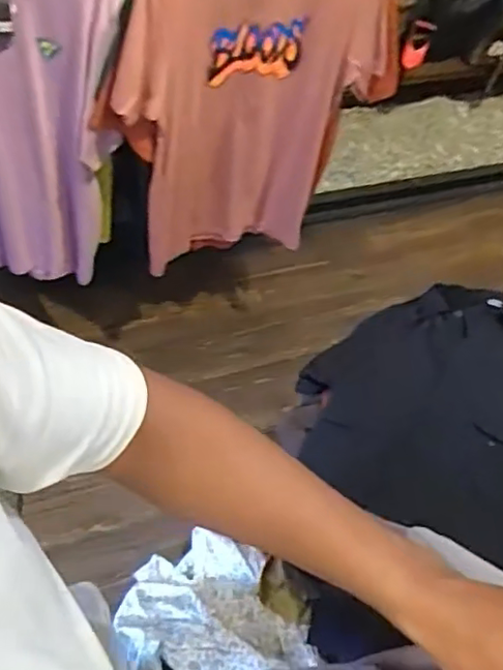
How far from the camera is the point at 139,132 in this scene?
3.918 ft

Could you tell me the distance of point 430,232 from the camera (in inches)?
87.68

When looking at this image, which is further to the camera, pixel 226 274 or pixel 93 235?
pixel 226 274

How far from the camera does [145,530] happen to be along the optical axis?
1537 mm

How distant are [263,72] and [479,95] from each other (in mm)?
1551

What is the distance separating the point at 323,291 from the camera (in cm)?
207.6

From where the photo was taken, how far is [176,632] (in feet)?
4.25

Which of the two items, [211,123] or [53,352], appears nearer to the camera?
[53,352]

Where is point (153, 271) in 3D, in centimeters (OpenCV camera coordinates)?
(-23.1, -14.8, 148.0)

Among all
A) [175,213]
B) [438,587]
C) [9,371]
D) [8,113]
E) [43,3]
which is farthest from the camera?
[175,213]

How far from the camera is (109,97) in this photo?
45.03 inches

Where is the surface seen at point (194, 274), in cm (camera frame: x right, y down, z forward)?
(-19.5, -20.0, 212.6)

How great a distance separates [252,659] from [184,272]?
1.26m

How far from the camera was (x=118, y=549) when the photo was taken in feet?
4.95

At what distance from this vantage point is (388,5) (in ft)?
3.88

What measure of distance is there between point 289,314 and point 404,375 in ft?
3.11

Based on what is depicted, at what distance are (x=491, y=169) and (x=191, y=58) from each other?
5.300ft

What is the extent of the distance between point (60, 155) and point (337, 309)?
3.471 feet

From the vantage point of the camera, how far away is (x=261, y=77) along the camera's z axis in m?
1.23

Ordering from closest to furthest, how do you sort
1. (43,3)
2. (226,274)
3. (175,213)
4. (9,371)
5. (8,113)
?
(9,371) → (43,3) → (8,113) → (175,213) → (226,274)

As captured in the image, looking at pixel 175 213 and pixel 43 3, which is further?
pixel 175 213

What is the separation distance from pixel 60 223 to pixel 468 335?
0.88 meters

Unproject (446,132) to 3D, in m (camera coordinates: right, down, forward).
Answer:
(0.707, -0.734, 2.451)
